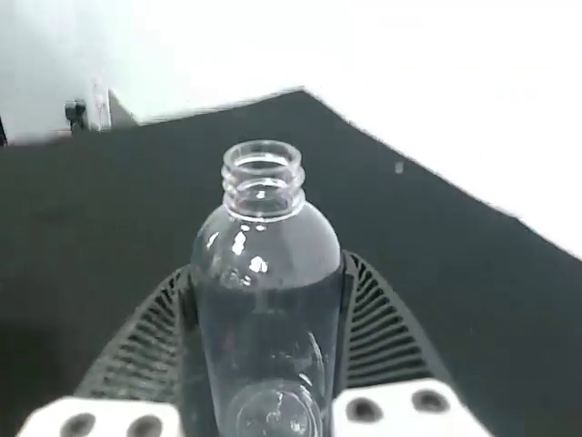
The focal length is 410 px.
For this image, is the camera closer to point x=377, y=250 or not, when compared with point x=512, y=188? yes
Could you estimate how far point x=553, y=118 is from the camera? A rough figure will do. ~34cm
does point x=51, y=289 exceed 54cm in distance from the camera no
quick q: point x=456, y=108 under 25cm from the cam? no
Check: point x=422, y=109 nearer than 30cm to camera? no
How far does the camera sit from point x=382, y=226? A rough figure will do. ~34cm
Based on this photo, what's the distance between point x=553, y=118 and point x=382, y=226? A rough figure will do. ~17cm
